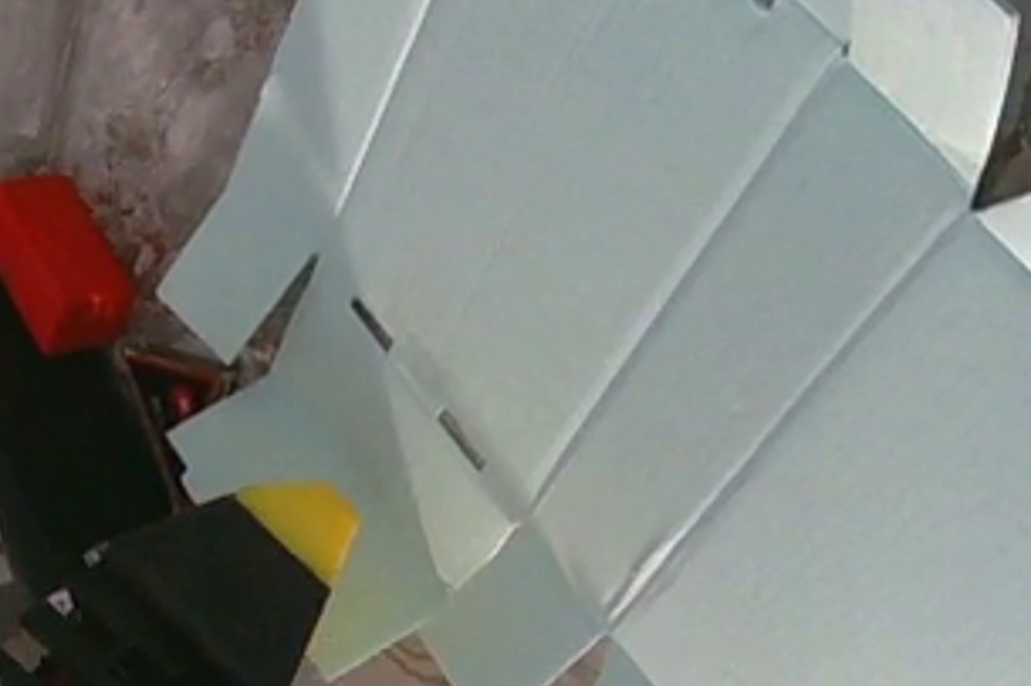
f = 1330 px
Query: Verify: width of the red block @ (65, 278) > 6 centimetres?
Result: nope
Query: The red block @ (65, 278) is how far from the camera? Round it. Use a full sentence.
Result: The distance from the camera to the red block @ (65, 278) is 46 centimetres.
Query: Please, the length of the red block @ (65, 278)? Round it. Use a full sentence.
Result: Along its longest axis, the red block @ (65, 278) measures 7 centimetres.
